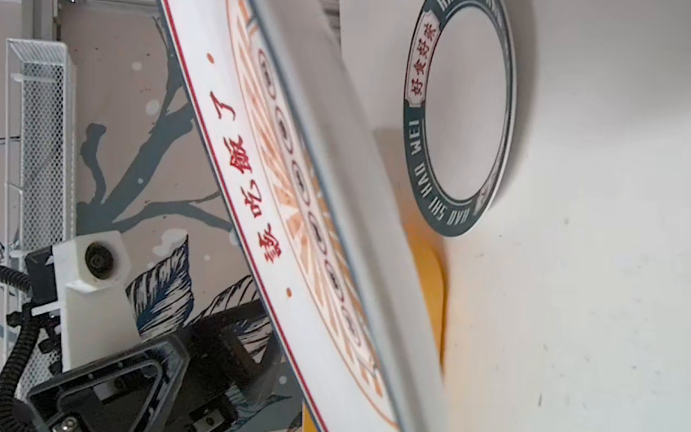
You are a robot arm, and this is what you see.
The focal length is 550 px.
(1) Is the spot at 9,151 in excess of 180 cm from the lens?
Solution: No.
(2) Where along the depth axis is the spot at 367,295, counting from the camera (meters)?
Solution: Approximately 0.071 m.
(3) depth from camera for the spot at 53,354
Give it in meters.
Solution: Approximately 0.366 m.
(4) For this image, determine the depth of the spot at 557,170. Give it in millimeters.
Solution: Approximately 293 mm.
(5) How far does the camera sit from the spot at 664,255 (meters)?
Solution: Approximately 0.220 m.
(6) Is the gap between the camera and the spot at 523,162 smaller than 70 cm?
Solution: Yes.
